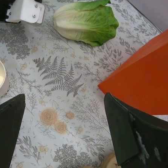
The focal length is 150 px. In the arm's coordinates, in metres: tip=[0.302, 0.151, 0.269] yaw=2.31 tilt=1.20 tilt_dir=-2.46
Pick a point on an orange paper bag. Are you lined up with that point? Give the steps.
Orange paper bag: at (157, 76)
Spot straight below the gripper: (51, 116)
Gap right in the image ≈ 0.149 m
Gap up in the image ≈ 0.046 m
Image right, in the arm's axes = (cos(yaw), sin(yaw)) = (cos(2.31), sin(2.31)) = (-0.674, 0.739)
Image up, in the arm's axes = (-sin(yaw), cos(yaw)) = (-0.739, -0.674)
Move = gap right × image right + gap up × image up = 0.149 × (-0.674, 0.739) + 0.046 × (-0.739, -0.674) = (-0.134, 0.079) m
Goal = tip + move = (0.302, 0.151) + (-0.134, 0.079) = (0.168, 0.230) m
Length of the move = √((-0.134)² + 0.079²) = 0.156 m
Lined up (within 0.02 m)? 0.156 ≥ 0.02, so no
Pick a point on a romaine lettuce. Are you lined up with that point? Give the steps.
Romaine lettuce: at (86, 21)
Spot straight below the gripper: (51, 116)
Gap right in the image ≈ 0.080 m
Gap up in the image ≈ 0.239 m
Image right, in the arm's axes = (cos(yaw), sin(yaw)) = (cos(2.31), sin(2.31)) = (-0.674, 0.739)
Image up, in the arm's axes = (-sin(yaw), cos(yaw)) = (-0.739, -0.674)
Move = gap right × image right + gap up × image up = 0.080 × (-0.674, 0.739) + 0.239 × (-0.739, -0.674) = (-0.231, -0.102) m
Goal = tip + move = (0.302, 0.151) + (-0.231, -0.102) = (0.071, 0.049) m
Length of the move = √((-0.231)² + (-0.102)²) = 0.253 m
Lined up (within 0.02 m)? 0.253 ≥ 0.02, so no
